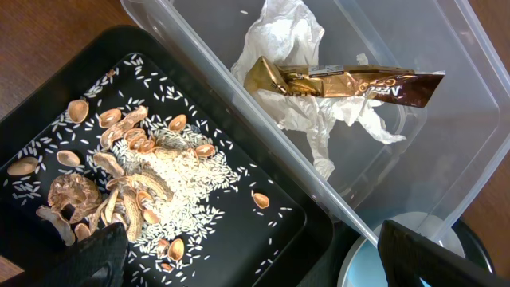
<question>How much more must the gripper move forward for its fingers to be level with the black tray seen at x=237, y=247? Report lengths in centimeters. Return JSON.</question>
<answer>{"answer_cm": 12.5}</answer>
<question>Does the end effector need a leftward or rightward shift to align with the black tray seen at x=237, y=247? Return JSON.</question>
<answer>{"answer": "left"}</answer>
